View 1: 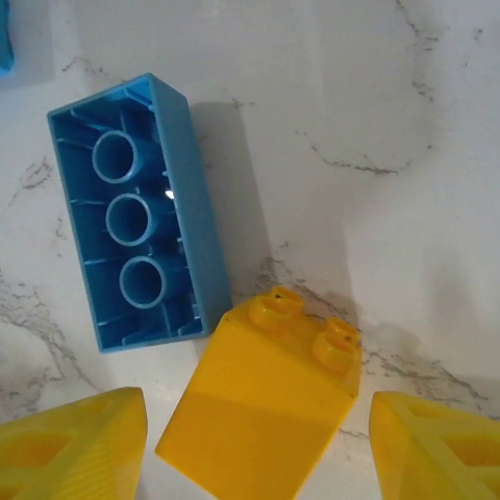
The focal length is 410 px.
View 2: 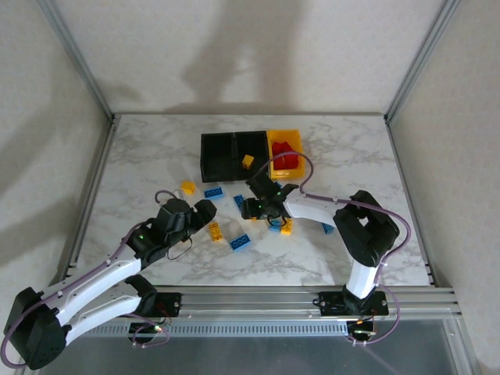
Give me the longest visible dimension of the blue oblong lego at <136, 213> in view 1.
~6.3cm
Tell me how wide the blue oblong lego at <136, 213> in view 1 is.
~3.6cm
